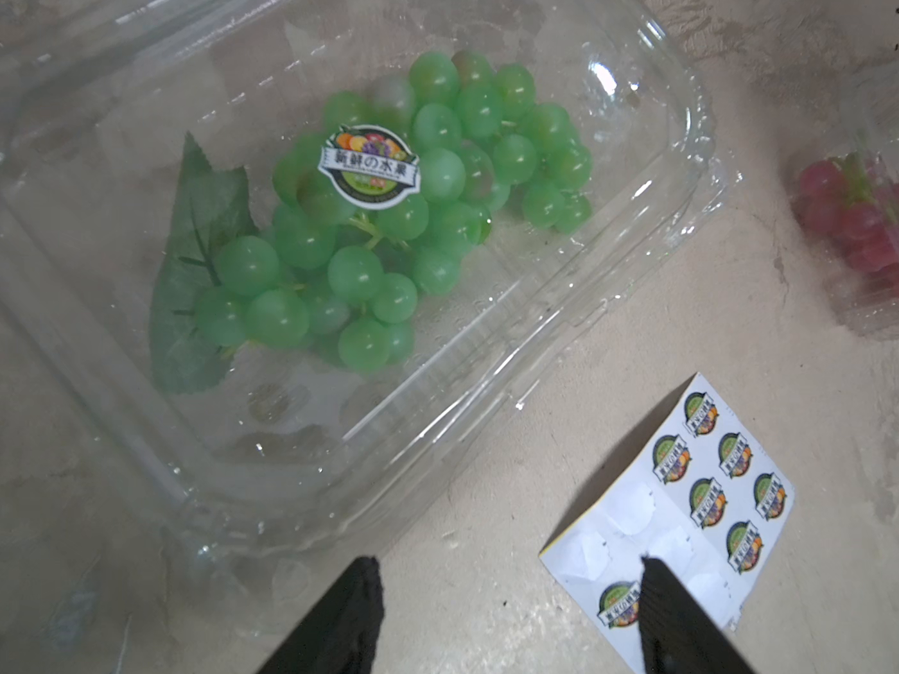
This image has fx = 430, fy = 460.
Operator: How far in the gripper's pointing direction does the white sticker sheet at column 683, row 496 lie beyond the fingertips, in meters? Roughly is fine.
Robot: 0.08 meters
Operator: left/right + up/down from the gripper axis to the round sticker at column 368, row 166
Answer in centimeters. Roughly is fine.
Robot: 4 centimeters left; 7 centimeters up
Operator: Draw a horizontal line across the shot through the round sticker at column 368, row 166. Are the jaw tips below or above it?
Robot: Below
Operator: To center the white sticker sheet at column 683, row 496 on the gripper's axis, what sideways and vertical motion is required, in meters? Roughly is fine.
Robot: 0.08 meters right; 0.06 meters down
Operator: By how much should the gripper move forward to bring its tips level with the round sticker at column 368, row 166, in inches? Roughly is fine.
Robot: 2 inches
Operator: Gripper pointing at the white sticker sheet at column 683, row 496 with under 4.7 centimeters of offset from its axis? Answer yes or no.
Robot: No
